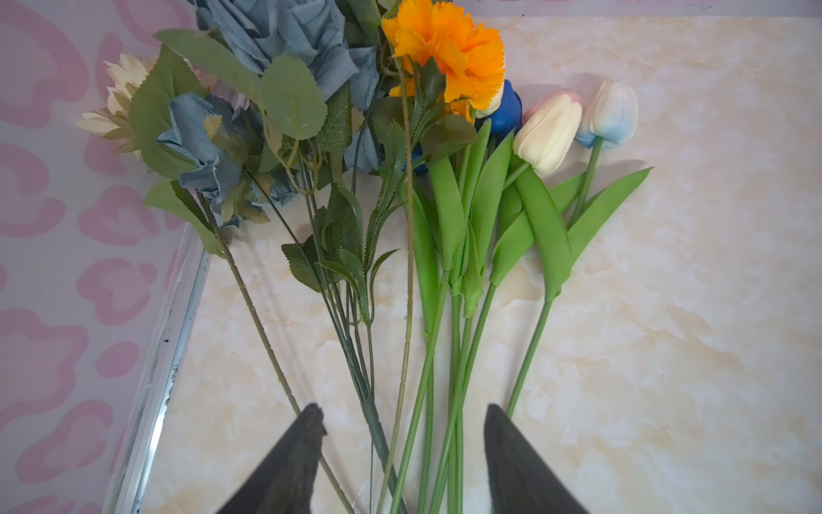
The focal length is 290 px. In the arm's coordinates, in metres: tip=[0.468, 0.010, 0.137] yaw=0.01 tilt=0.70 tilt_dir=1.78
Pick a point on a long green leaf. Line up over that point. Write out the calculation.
Long green leaf: pixel (201, 49)
Going straight down, the gripper lands at: (423, 373)
Offset right in the image ≈ -0.091 m
Offset up in the image ≈ 0.148 m
Image right, in the arm's axes = (cos(yaw), sin(yaw)) = (cos(0.01), sin(0.01)) = (1.000, 0.010)
Image up, in the arm's axes = (-sin(yaw), cos(yaw)) = (-0.010, 1.000)
Move = offset right × image right + offset up × image up = -0.091 × (1.000, 0.010) + 0.148 × (-0.010, 1.000) = (-0.092, 0.147) m
New position = tip + move = (0.468, 0.010) + (-0.092, 0.147) = (0.376, 0.157) m
Distance to move = √((-0.092)² + 0.147²) = 0.173 m
Already lined up (within 0.02 m)? 0.173 ≥ 0.02, so no
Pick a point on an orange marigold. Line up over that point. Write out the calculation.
Orange marigold: pixel (429, 31)
Going straight down, the gripper lands at: (423, 373)
Offset right in the image ≈ 0.015 m
Offset up in the image ≈ 0.163 m
Image right, in the arm's axes = (cos(yaw), sin(yaw)) = (cos(0.01), sin(0.01)) = (1.000, 0.010)
Image up, in the arm's axes = (-sin(yaw), cos(yaw)) = (-0.010, 1.000)
Move = offset right × image right + offset up × image up = 0.015 × (1.000, 0.010) + 0.163 × (-0.010, 1.000) = (0.013, 0.163) m
New position = tip + move = (0.468, 0.010) + (0.013, 0.163) = (0.481, 0.173) m
Distance to move = √(0.013² + 0.163²) = 0.164 m
Already lined up (within 0.02 m)? 0.164 ≥ 0.02, so no
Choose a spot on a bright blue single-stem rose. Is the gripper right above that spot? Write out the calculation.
Bright blue single-stem rose: pixel (506, 118)
Going straight down, the gripper lands at: (423, 373)
Offset right in the image ≈ 0.065 m
Offset up in the image ≈ 0.161 m
Image right, in the arm's axes = (cos(yaw), sin(yaw)) = (cos(0.01), sin(0.01)) = (1.000, 0.010)
Image up, in the arm's axes = (-sin(yaw), cos(yaw)) = (-0.010, 1.000)
Move = offset right × image right + offset up × image up = 0.065 × (1.000, 0.010) + 0.161 × (-0.010, 1.000) = (0.063, 0.162) m
New position = tip + move = (0.468, 0.010) + (0.063, 0.162) = (0.531, 0.172) m
Distance to move = √(0.063² + 0.162²) = 0.174 m
Lined up (within 0.02 m)? 0.174 ≥ 0.02, so no
